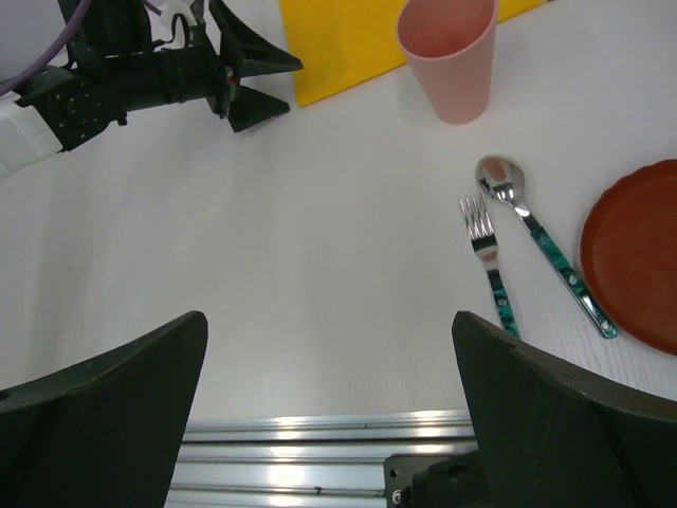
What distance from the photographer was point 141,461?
98 millimetres

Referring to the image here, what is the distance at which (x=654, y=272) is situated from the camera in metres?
0.355

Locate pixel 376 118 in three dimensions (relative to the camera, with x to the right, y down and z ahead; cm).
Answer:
(4.6, -17.0, 50.4)

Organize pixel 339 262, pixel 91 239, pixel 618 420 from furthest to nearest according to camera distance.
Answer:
pixel 91 239
pixel 339 262
pixel 618 420

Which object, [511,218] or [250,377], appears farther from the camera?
[250,377]

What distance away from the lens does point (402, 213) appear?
461mm

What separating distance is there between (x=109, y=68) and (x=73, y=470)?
443 millimetres

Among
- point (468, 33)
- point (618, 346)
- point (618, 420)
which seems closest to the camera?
point (618, 420)

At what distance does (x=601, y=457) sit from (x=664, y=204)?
1.286ft

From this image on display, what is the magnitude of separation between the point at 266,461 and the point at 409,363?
194 millimetres

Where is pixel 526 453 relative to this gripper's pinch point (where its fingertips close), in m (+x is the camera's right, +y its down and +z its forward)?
(0.046, 0.024, -0.057)

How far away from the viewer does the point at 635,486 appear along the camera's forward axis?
0.061 metres

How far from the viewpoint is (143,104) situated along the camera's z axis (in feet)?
1.463

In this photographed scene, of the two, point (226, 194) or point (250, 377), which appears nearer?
point (250, 377)

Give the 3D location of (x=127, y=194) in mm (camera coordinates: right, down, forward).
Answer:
(-327, -98, 638)

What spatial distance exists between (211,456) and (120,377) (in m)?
0.452

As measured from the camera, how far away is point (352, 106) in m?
0.521

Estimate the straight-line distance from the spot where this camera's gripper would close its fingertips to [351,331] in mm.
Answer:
308

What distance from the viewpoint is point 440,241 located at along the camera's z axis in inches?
17.22

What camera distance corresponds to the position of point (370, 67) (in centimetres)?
52.3

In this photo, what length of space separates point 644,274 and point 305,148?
0.388 meters

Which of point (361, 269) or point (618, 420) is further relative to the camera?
point (361, 269)

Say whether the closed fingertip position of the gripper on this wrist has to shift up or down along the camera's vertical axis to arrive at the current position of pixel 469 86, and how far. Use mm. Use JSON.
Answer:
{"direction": "up", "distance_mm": 182}

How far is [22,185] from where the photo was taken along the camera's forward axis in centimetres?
75.4

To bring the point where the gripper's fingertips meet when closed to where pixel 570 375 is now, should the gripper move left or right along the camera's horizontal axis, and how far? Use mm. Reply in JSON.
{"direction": "right", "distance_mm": 53}

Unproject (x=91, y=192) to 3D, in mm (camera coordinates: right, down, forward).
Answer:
(-404, -107, 672)

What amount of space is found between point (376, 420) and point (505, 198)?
0.856 ft
